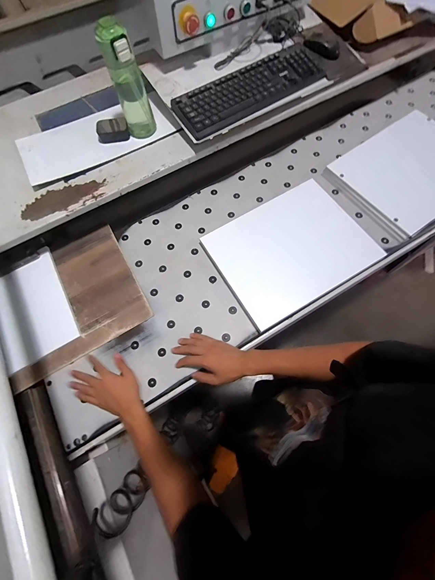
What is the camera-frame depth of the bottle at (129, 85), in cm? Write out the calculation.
Opposite edges: (104, 16), (147, 138)
Real size across the line of sight ≈ 30.8 cm
Size in pixels = √((147 − 104)² + (138 − 16)²) = 129 px
Focal length ≈ 250 px
Depth = focal length × real size / size in pixels = 250 × 30.8 / 129 = 59.7 cm
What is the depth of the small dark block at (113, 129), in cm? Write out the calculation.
Opposite edges: (96, 133), (128, 127)
Real size across the line of sight ≈ 8.7 cm
Size in pixels = √((128 − 96)² + (133 − 127)²) = 33 px
Depth = focal length × real size / size in pixels = 250 × 8.7 / 33 = 65.9 cm
